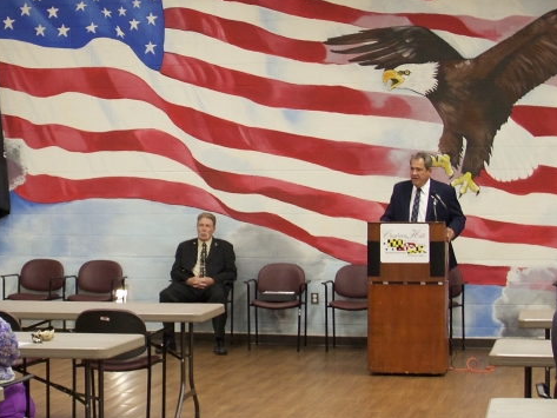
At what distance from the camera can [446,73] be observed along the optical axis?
441 inches

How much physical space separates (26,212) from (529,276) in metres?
4.49

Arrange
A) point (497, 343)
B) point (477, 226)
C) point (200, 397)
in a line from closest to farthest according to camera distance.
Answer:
point (497, 343) < point (200, 397) < point (477, 226)

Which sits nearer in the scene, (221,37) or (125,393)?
(125,393)

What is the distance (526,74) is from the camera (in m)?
11.1

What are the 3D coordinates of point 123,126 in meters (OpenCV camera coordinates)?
(-1.41, -0.76, 11.66)

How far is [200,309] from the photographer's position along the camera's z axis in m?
7.59

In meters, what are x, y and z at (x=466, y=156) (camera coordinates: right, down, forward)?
(1.55, -0.44, 11.19)

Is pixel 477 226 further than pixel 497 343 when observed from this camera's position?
Yes

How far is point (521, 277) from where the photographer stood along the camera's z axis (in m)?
11.2

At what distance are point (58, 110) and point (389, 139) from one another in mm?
2991

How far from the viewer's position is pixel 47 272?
459 inches

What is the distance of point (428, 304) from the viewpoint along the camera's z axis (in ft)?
31.4

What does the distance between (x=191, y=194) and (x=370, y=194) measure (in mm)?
1584

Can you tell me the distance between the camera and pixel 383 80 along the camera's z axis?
37.0 feet

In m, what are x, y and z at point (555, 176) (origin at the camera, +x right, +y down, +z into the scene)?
(2.24, -0.27, 11.11)

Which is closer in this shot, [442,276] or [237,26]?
[442,276]

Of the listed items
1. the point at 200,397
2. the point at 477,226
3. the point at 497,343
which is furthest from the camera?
the point at 477,226

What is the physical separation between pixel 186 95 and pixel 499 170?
9.05 ft

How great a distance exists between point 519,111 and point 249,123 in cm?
226

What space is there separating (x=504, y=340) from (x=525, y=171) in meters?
5.27

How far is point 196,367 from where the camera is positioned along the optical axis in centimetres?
1001

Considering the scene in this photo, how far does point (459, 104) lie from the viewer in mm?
11165
